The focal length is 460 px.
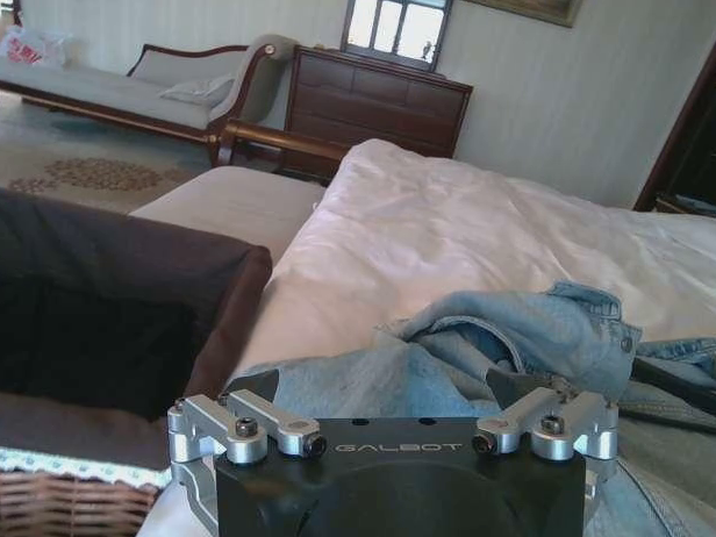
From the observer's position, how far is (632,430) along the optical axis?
1.470 feet

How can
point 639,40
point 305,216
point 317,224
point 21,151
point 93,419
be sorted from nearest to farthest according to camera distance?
1. point 93,419
2. point 317,224
3. point 305,216
4. point 21,151
5. point 639,40

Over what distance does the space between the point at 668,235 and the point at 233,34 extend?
3.09m

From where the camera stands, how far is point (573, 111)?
3.35 m

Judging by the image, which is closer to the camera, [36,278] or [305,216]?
[36,278]

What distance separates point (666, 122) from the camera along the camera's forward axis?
3.32 metres

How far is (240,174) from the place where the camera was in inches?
60.68

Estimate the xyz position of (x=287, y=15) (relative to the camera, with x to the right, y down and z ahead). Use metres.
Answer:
(-0.496, -1.782, 3.231)

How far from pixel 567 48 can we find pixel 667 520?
359.2 centimetres

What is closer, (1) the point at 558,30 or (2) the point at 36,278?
(2) the point at 36,278

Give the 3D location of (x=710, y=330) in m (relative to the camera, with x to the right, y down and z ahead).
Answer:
(0.577, 0.102, 0.740)

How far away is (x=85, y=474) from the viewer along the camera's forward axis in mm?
289

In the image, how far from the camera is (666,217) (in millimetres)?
1575

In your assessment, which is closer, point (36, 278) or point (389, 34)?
point (36, 278)

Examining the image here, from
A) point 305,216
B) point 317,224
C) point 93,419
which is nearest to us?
point 93,419

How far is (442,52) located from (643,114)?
1.54 meters

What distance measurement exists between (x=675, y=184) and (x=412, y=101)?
205.1 cm

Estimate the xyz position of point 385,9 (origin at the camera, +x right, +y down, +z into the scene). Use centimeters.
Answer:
(18.8, -178.2, 315.8)

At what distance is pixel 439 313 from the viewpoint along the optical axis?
447mm

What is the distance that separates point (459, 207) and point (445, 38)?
2.63m

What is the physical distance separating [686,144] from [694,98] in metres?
0.31

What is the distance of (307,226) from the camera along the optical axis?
807 millimetres

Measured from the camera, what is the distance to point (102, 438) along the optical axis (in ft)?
0.91
